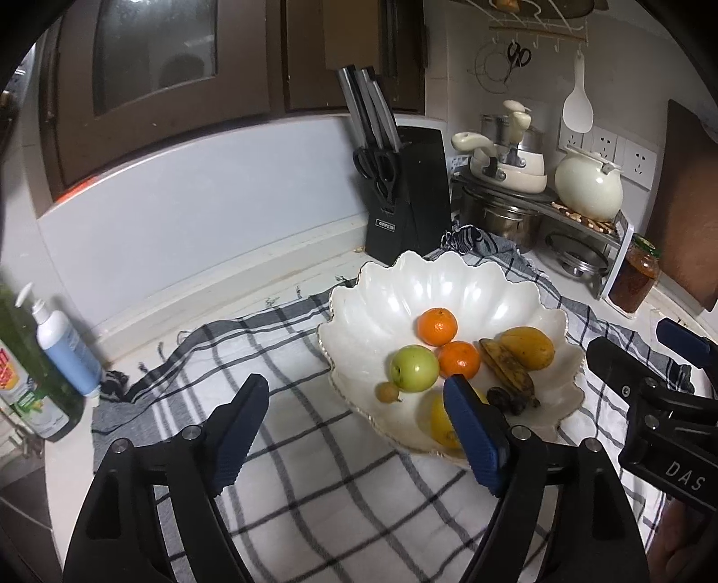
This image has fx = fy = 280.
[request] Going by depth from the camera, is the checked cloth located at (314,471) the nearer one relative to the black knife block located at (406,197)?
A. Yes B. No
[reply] A
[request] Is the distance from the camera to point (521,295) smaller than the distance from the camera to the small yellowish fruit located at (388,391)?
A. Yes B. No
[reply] B
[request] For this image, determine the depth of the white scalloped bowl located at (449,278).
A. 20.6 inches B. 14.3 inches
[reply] B
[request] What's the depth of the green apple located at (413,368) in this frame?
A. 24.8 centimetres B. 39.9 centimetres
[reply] A
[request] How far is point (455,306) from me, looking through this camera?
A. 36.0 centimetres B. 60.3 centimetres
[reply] A
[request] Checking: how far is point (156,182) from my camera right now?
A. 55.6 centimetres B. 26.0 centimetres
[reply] B
